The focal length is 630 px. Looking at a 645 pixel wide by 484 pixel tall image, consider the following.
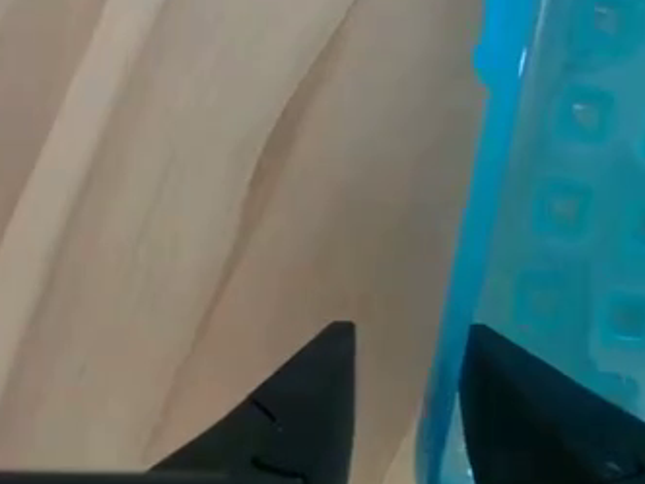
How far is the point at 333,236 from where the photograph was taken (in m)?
0.130

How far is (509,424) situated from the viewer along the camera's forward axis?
7.8 cm

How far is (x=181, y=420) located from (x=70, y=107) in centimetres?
6.9

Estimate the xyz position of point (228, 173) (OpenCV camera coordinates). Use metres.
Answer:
(-0.019, -0.014, 0.131)

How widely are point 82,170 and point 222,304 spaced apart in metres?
0.040

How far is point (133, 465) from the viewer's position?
135 mm

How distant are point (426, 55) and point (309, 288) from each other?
0.053 metres

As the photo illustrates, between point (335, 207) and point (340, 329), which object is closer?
point (340, 329)

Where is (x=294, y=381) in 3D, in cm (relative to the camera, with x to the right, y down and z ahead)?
(-0.4, 1.8, 8.1)

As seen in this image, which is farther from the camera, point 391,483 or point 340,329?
point 391,483

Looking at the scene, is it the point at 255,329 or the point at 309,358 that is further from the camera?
the point at 255,329

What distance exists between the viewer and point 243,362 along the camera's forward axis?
133 mm

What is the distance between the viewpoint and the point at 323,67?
12.9cm

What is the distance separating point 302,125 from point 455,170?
0.033 meters

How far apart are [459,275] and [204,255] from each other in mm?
52

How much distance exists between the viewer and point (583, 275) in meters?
0.120

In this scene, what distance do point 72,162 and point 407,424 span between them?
89 mm

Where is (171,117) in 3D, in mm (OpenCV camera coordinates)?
(-31, -26, 131)

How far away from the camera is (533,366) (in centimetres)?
8.4

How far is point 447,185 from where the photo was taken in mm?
129

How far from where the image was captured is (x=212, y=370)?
13.3 cm
